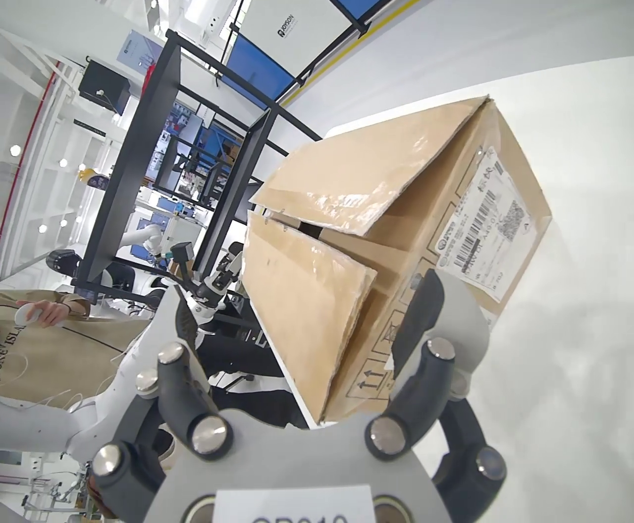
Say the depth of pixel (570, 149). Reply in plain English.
About 22.1 centimeters from the camera.
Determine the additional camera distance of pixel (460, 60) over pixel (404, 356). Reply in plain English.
Something like 114.0 centimeters.
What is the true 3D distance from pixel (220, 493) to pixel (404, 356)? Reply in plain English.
About 6.6 centimeters.
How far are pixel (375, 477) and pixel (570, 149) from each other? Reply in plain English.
Roughly 33.8 centimeters in a straight line.
